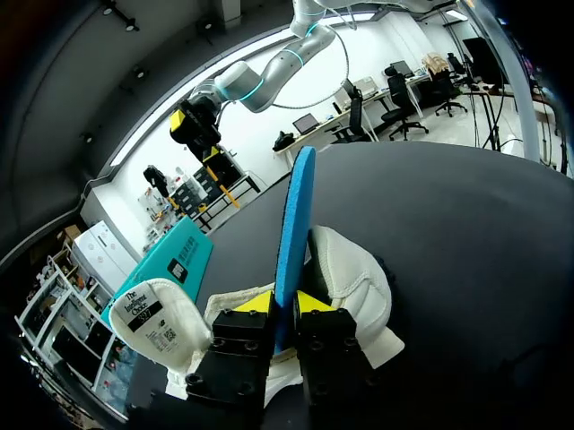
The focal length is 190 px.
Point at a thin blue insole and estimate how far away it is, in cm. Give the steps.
Pixel: (295, 210)
Edges: (279, 249), (305, 252)
Size in the image = √((305 - 279)² + (252 - 249)²) = 26 px
Physical size ≈ 1.5 cm
Depth = focal length × physical size / size in the image = 190 × 1.5 / 26 = 11.0 cm
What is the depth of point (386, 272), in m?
0.188
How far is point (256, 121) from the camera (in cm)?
277.6
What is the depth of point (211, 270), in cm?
50.4
